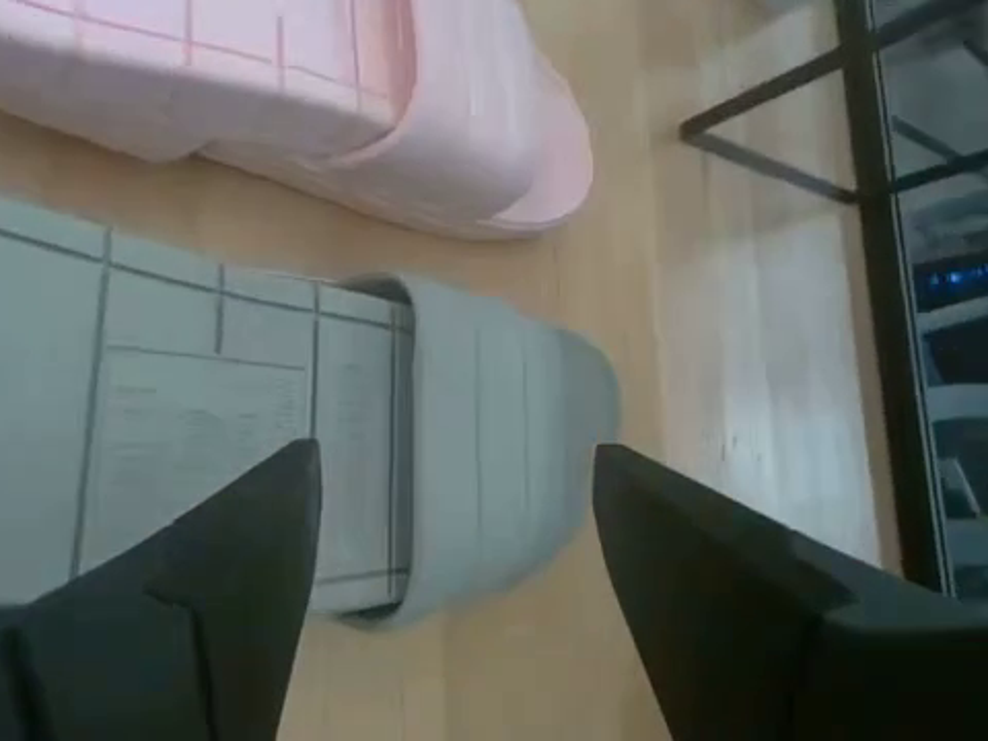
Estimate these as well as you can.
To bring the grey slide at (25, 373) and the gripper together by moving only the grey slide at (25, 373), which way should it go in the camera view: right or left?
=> right
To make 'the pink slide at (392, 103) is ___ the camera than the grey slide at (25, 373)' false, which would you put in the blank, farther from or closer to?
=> closer to
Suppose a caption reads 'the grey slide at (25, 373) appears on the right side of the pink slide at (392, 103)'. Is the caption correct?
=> no
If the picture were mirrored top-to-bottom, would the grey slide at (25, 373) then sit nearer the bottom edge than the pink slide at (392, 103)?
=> no
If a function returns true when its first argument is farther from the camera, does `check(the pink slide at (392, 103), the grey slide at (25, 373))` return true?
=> yes
